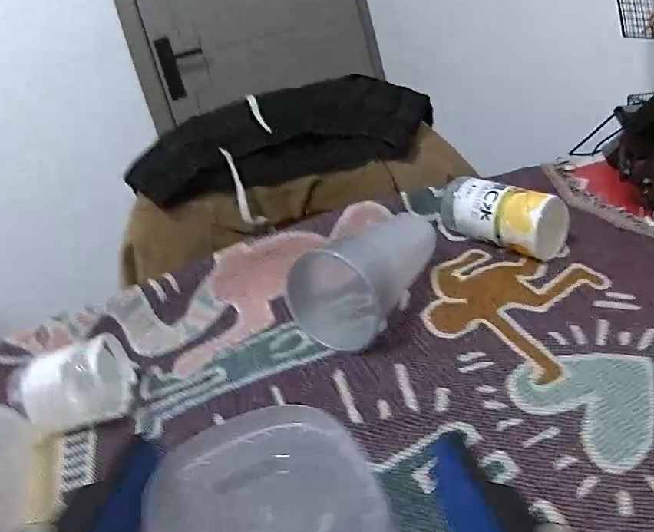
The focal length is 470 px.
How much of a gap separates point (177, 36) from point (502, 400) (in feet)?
5.292

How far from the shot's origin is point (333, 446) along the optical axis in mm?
103

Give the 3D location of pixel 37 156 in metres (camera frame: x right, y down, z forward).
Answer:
(-1.024, -0.421, 1.434)

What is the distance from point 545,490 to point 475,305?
0.192 meters

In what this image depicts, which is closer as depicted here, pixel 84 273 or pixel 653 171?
pixel 653 171

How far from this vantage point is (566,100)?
3.184ft

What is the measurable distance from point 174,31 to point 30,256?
3.247ft

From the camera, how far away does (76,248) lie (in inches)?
63.31

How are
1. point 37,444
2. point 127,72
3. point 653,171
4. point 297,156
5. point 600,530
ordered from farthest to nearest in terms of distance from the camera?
point 127,72 > point 297,156 > point 653,171 > point 37,444 > point 600,530

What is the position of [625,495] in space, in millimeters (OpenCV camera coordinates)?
(170, 120, 201)

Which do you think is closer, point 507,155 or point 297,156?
point 297,156

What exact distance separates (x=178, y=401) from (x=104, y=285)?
5.038 ft

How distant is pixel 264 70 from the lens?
1.628m

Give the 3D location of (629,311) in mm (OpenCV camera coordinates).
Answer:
(253, 31, 333)

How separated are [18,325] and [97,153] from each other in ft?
2.531

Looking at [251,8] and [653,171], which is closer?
[653,171]

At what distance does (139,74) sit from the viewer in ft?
4.822

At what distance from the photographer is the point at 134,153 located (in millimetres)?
1574

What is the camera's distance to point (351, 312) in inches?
13.96

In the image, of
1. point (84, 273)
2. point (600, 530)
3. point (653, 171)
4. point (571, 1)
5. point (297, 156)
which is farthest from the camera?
point (84, 273)

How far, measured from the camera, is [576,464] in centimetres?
23.1

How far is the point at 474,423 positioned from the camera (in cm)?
28.0

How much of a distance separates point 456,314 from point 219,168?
46.3 cm
